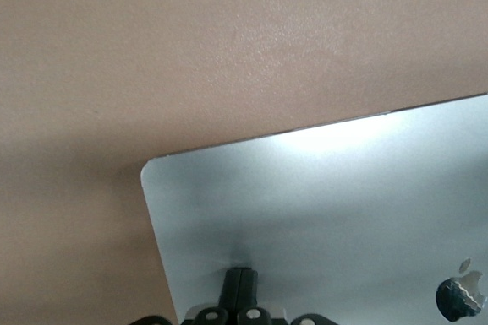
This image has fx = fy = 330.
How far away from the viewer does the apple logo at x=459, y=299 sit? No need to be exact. I'd estimate 19cm.
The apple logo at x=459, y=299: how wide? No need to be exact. My estimate is 3cm.
